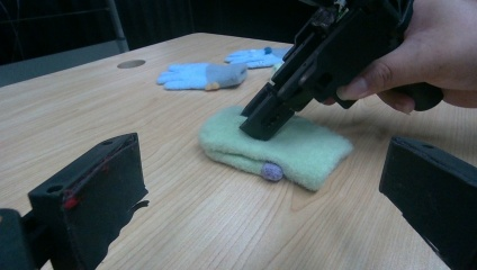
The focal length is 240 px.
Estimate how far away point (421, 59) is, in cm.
14.5
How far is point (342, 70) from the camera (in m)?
0.14
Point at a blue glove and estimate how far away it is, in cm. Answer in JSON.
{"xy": [204, 75], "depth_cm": 33.7}
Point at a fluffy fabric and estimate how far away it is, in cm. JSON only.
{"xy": [305, 149], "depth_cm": 17.9}
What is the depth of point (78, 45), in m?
1.40
